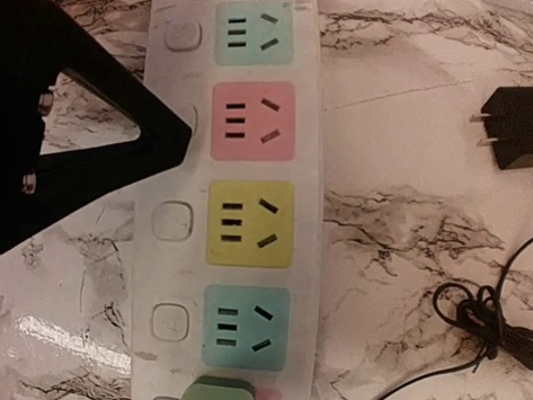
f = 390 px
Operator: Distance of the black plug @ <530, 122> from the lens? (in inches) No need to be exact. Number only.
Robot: 5
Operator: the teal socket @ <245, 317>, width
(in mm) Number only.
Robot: 34
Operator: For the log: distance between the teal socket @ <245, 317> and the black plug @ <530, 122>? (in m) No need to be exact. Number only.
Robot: 0.16
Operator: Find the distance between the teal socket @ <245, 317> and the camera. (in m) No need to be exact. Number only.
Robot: 0.15
